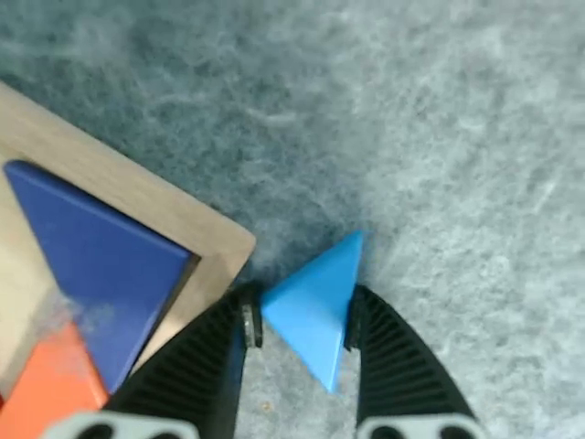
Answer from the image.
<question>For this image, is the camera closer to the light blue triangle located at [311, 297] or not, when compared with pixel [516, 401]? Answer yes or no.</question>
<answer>Yes</answer>
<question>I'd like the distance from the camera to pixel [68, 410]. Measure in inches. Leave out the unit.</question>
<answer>4.8</answer>
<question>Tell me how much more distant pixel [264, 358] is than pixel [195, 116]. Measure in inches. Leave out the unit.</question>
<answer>0.9</answer>
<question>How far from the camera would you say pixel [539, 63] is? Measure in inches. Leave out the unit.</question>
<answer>4.0</answer>
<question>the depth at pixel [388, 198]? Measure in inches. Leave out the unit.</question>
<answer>4.4</answer>
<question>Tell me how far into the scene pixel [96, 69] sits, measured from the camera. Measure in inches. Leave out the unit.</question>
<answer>3.9</answer>
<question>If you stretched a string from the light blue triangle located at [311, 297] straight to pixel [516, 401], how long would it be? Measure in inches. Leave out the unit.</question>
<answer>3.2</answer>
